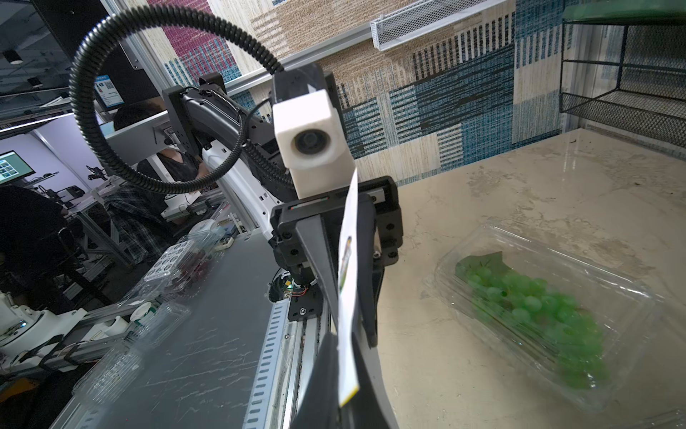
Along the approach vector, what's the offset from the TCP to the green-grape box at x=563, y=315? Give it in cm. 14.7
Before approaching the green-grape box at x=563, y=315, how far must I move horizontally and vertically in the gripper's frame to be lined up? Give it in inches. right by 10.6; down by 5.7
